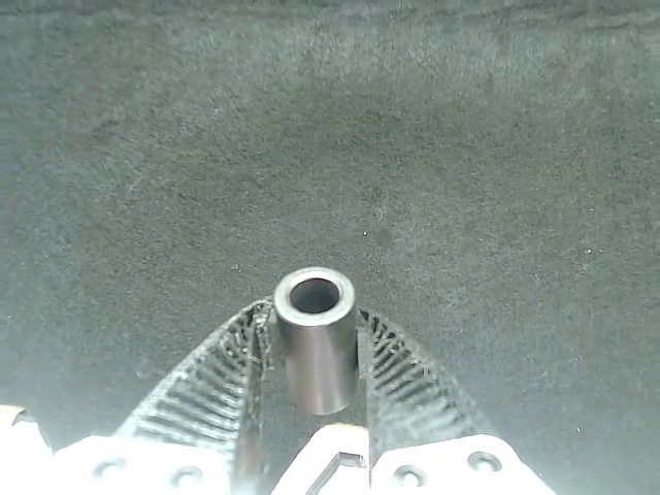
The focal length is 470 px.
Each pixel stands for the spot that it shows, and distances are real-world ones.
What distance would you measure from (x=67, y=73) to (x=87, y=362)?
0.154 metres

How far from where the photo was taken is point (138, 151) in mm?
246

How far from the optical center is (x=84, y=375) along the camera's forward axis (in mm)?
258

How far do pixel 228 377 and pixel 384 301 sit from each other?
15.0 centimetres

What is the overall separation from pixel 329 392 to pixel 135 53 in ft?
0.672

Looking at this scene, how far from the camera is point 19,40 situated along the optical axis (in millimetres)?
247

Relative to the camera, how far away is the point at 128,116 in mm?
245

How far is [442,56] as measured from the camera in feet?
0.746

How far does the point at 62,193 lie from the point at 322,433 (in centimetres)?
19.0

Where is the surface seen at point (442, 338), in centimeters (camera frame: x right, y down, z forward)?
(6.0, 5.0, 23.8)

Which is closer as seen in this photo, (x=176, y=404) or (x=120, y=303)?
(x=176, y=404)

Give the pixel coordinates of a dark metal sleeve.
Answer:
[318, 356]

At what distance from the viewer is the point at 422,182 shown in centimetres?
23.3

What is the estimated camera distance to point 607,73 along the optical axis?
22.0cm

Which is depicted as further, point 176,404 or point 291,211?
point 291,211

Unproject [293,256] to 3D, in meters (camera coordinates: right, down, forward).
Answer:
(-0.017, 0.008, 0.242)

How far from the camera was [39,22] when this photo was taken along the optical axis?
0.804ft

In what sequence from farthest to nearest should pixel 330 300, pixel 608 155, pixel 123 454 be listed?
pixel 608 155 → pixel 330 300 → pixel 123 454
